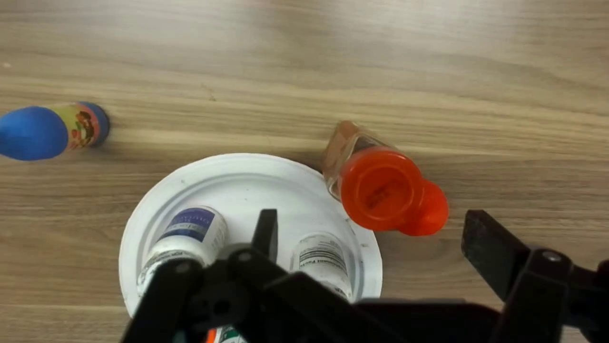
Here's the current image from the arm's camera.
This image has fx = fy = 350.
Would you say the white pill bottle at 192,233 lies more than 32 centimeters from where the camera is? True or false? False
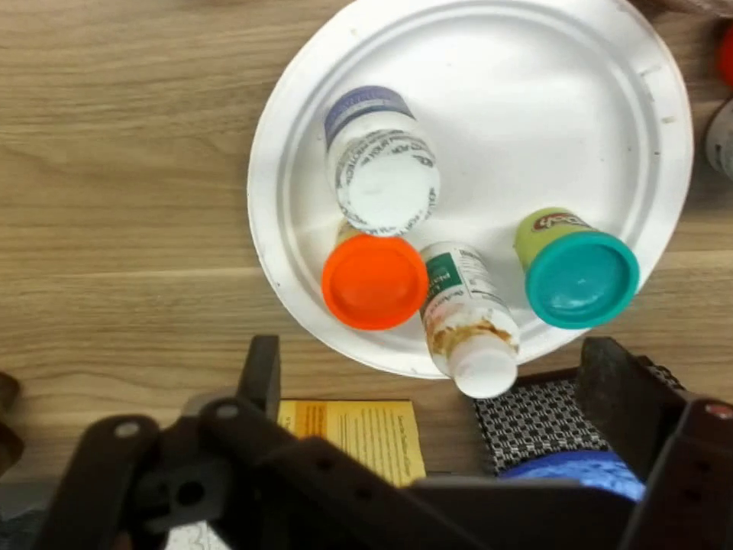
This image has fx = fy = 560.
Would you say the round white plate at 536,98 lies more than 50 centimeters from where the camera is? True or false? False
